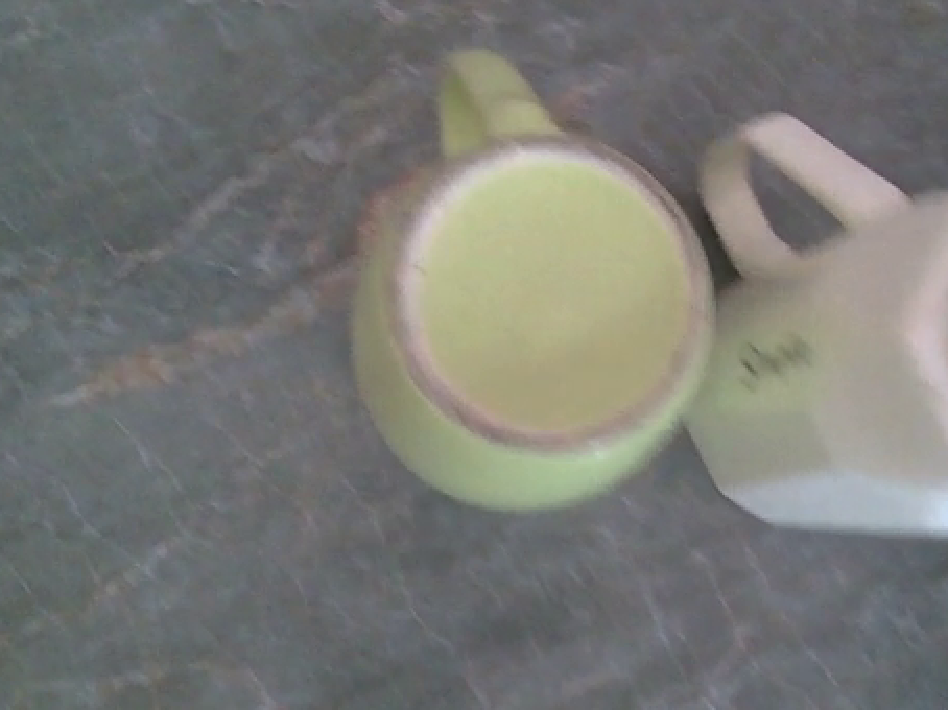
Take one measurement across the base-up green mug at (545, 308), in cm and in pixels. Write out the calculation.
Actual span: about 6.6 cm
Edges: (373, 228), (698, 380)
Span in pixels = sqrt((698 - 373)^2 + (380 - 228)^2) = 359 px
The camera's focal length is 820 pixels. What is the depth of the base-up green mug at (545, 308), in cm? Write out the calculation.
Depth = focal length * actual span / span in pixels = 820 * 6.6 / 359 = 15.1 cm
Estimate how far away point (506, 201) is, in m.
0.144
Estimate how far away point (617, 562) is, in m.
0.249
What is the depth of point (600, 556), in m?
0.248
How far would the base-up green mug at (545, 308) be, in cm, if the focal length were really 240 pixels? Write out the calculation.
Depth = focal length * actual span / span in pixels = 240 * 6.6 / 359 = 4.4 cm
